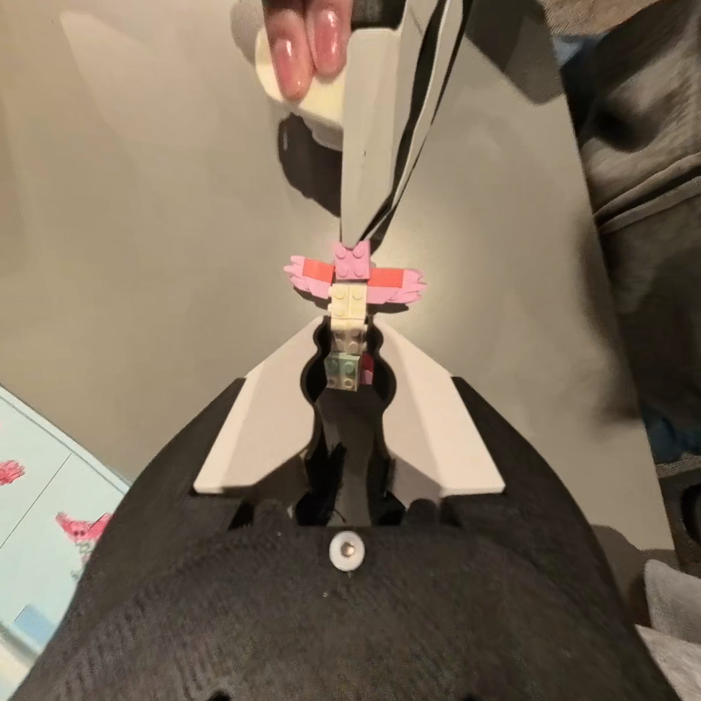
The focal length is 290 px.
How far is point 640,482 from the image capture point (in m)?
0.180

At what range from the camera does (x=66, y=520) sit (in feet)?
0.599

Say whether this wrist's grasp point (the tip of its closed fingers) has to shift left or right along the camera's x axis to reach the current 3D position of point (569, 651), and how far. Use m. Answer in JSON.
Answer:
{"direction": "right", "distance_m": 0.030}

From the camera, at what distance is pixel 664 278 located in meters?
0.171

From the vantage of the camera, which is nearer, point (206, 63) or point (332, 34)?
point (332, 34)

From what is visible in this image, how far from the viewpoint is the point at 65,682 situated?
0.128ft

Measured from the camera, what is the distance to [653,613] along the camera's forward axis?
163 mm

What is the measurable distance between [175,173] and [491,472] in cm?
21.0

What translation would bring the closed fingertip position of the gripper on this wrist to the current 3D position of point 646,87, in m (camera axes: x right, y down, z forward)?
(0.171, -0.137, 0.018)

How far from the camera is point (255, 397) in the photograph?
8.7 cm

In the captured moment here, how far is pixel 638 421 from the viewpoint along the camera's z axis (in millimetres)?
177

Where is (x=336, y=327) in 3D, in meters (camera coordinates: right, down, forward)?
(-0.007, -0.011, 0.138)

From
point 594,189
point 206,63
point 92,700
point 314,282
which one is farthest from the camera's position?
point 594,189

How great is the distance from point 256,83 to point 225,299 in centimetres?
12.0

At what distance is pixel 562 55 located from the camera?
0.827 ft

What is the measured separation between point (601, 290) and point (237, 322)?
0.214 meters

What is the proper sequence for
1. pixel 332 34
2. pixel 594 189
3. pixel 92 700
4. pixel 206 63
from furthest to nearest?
pixel 594 189
pixel 206 63
pixel 332 34
pixel 92 700

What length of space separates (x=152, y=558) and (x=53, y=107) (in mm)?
245

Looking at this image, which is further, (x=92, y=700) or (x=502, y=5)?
(x=502, y=5)

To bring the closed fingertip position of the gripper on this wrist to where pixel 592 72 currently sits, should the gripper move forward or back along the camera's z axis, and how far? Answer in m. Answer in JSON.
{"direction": "forward", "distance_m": 0.056}

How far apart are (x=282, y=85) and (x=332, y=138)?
3.4 centimetres

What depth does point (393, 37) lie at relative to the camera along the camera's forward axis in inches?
3.30

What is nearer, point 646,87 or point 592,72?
point 646,87

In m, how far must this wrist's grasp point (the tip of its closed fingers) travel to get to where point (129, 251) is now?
0.137

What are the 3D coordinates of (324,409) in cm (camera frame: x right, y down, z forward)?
(-1.6, 3.6, 17.8)

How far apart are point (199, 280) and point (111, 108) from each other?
4.12 inches

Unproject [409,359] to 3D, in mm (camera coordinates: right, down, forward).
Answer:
(21, 3, 104)
